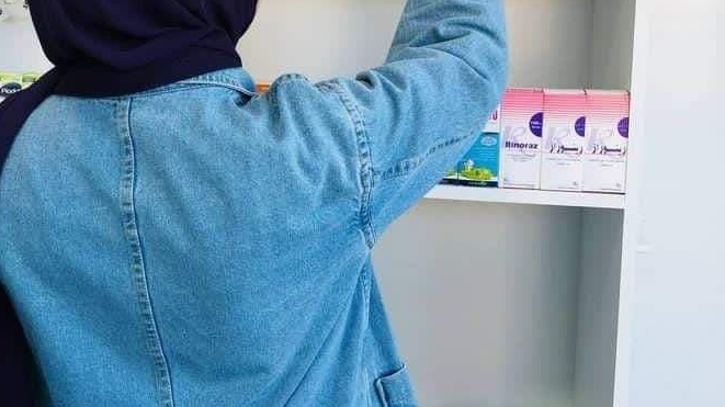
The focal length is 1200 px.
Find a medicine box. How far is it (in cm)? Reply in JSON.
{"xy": [605, 140], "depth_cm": 153.3}
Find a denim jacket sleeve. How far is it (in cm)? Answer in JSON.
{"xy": [431, 70], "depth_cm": 121.6}
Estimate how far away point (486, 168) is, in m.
1.564
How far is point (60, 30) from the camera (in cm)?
115.9
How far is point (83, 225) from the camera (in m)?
1.161
